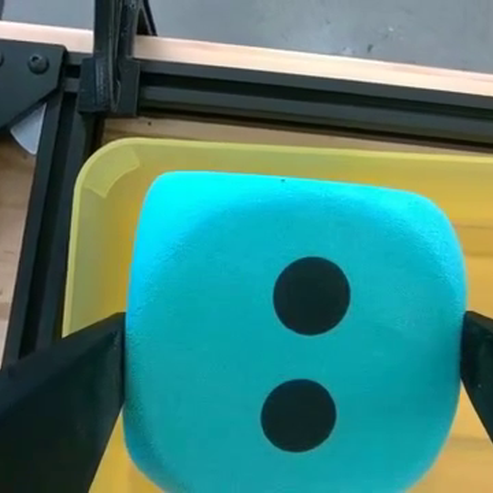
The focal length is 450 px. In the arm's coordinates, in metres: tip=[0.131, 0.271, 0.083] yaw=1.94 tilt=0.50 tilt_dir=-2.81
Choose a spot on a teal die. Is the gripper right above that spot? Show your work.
Teal die: at (293, 344)
Spot straight below the gripper: (296, 327)
Error right in the image ~ -0.001 m
Error up in the image ~ -0.004 m
Image right, in the arm's axes = (cos(yaw), sin(yaw)) = (cos(1.94), sin(1.94)) = (-0.361, 0.933)
Image up, in the arm's axes = (-sin(yaw), cos(yaw)) = (-0.933, -0.361)
Move = error right * image right + error up * image up = -0.001 * (-0.361, 0.933) + (-0.004) * (-0.933, -0.361) = (0.004, 0.001) m
Goal = tip + move = (0.131, 0.271) + (0.004, 0.001) = (0.135, 0.272) m
Length of the move = sqrt(0.004**2 + 0.001**2) = 0.004 m
Lined up (within 0.02 m)? 0.004 < 0.02, so yes
